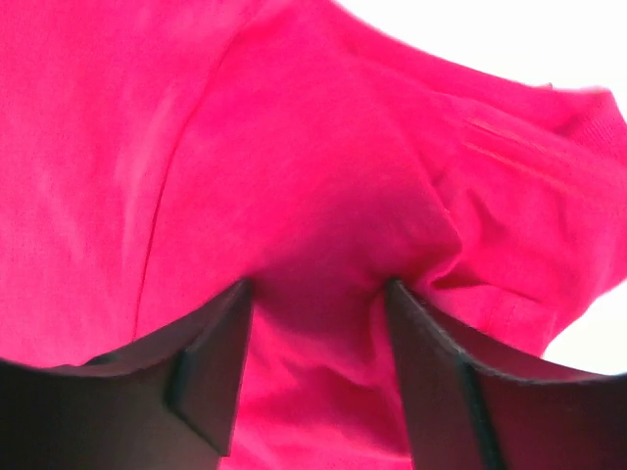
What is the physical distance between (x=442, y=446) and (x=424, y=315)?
32 millimetres

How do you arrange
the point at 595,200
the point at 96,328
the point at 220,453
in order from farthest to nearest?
the point at 96,328
the point at 595,200
the point at 220,453

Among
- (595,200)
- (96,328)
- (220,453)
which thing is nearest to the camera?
(220,453)

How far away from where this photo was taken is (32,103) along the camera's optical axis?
142mm

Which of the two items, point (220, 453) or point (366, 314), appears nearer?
point (220, 453)

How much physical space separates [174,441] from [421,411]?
0.195 feet

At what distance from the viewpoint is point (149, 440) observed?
6.4cm

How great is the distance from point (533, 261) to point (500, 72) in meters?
0.07

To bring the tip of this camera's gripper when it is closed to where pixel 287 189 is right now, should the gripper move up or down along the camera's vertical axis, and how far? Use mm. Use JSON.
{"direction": "up", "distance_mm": 37}

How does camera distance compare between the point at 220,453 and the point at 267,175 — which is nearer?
the point at 220,453

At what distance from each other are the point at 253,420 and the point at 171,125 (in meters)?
0.12

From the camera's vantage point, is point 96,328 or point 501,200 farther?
point 96,328

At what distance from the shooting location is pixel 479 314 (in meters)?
0.14

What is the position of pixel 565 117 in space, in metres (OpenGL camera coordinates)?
(0.082, 0.042, -0.128)

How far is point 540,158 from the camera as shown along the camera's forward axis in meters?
0.13

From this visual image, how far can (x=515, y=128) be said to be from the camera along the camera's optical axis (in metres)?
0.13

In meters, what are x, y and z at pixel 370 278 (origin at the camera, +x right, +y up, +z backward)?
(0.019, -0.014, -0.148)

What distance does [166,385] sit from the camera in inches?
2.68

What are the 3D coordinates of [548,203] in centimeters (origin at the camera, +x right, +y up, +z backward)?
(7.9, 1.3, -13.4)

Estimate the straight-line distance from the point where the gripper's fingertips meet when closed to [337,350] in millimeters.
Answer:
28

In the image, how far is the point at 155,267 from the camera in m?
0.15

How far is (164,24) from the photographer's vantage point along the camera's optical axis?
129 mm

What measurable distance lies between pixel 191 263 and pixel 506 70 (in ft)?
0.43

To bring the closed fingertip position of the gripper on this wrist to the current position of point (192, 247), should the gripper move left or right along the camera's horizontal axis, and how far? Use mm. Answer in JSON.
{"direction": "left", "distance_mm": 49}

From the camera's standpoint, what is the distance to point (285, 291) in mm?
151

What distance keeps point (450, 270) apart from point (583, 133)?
64 mm

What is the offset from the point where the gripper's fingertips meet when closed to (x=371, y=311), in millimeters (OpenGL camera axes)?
(21, -10, -3)
